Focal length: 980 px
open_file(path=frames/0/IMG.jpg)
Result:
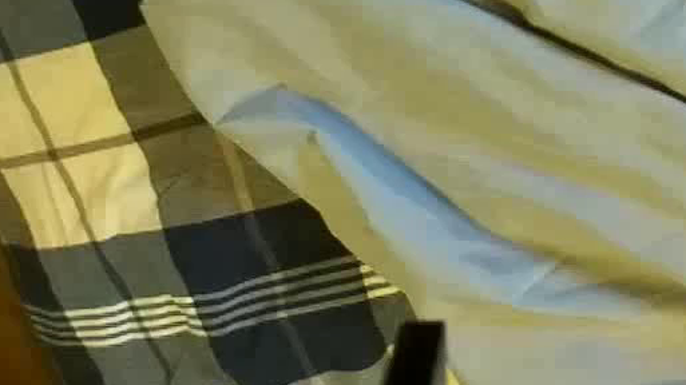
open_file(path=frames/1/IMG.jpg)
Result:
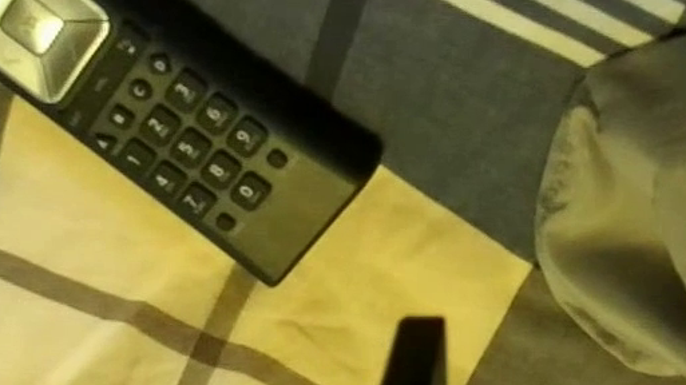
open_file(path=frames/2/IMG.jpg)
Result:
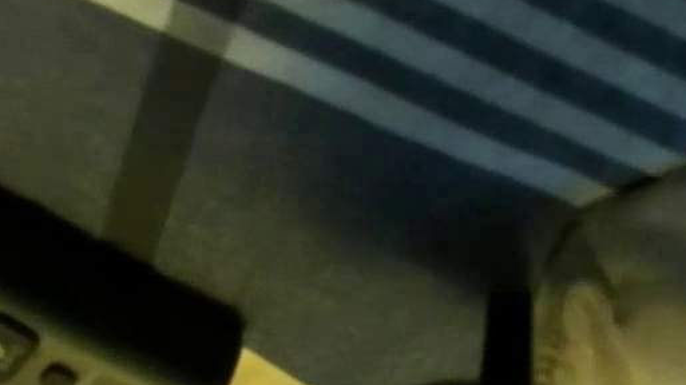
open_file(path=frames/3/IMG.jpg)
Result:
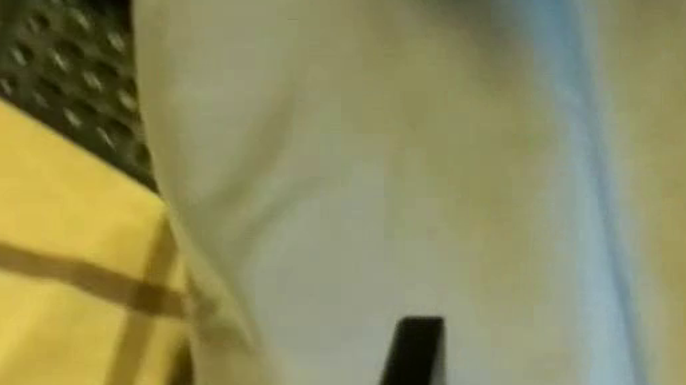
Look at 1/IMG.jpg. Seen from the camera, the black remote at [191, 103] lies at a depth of 0.282 metres.
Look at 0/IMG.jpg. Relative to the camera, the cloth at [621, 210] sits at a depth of 0.666 metres.
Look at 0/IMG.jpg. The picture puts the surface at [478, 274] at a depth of 0.706 metres.
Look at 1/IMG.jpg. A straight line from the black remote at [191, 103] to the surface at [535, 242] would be 0.102 metres long.
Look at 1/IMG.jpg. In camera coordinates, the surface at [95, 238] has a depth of 0.322 metres.
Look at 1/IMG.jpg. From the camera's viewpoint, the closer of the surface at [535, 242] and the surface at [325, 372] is the surface at [535, 242].
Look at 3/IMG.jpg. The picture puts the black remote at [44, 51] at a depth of 0.281 metres.
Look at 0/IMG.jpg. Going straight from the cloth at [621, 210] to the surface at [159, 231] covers 0.382 metres.
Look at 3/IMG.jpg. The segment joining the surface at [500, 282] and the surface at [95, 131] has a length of 0.119 metres.
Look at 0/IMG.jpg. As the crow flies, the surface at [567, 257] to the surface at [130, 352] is 0.422 metres.
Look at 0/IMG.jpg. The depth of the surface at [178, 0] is 0.693 metres.
